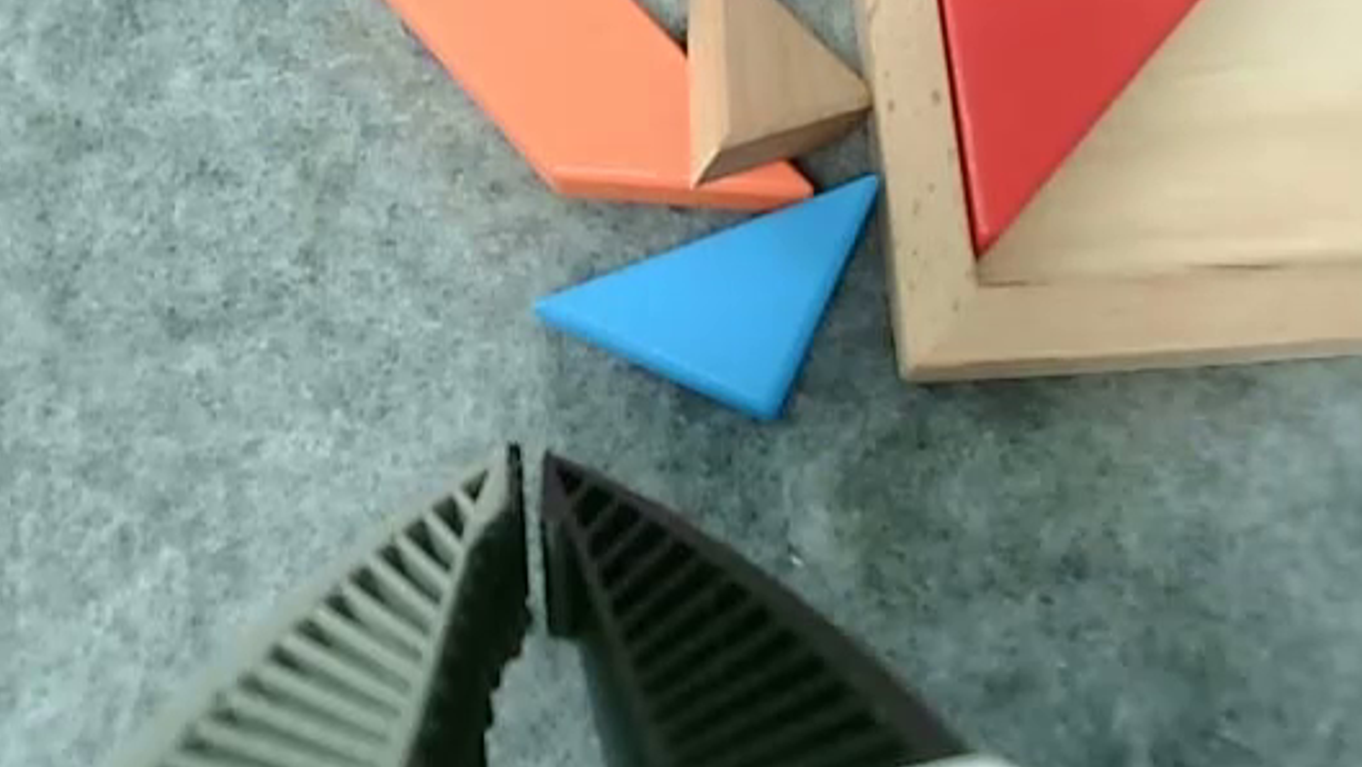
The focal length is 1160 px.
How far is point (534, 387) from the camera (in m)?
0.157
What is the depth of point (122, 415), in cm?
16.1
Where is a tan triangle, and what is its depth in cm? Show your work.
Pixel: (758, 75)
Edges: (687, 63), (839, 58)
Size in pixels = √((839 − 687)² + (63 − 58)²) = 152 px
Real size ≈ 2.0 cm
Depth = focal length × real size / size in pixels = 1160 × 2.0 / 152 = 15.3 cm
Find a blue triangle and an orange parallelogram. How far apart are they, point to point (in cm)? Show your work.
Blue triangle: at (724, 299), depth ≈ 14.7 cm
Orange parallelogram: at (559, 65), depth ≈ 15.9 cm
Offset across the image ≈ 3.9 cm
Depth offset = 15.9 − 14.7 = 1.2 cm
Distance = √(offset across the image² + depth offset²) = √(3.9² + 1.2²) = 4.1 cm
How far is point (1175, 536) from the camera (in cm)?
14.5
